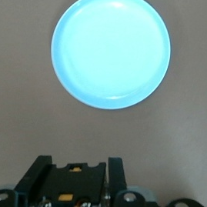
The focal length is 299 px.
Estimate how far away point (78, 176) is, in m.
0.139
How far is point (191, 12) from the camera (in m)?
0.468
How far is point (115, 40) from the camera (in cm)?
47.8
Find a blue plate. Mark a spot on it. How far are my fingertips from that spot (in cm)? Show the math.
Where the fingertips would meet: pixel (77, 183), depth ≈ 16.4 cm
Blue plate: pixel (111, 51), depth ≈ 48.2 cm
Forward = object depth - fingertip depth = 48.2 - 16.4 = 31.8 cm
Right of the fingertips ≈ 3.4 cm
Down from the fingertips ≈ -9.4 cm
Total distance = √(forward² + right² + down²) = √(31.8² + 3.4² + (-9.4)²) = 33.3 cm
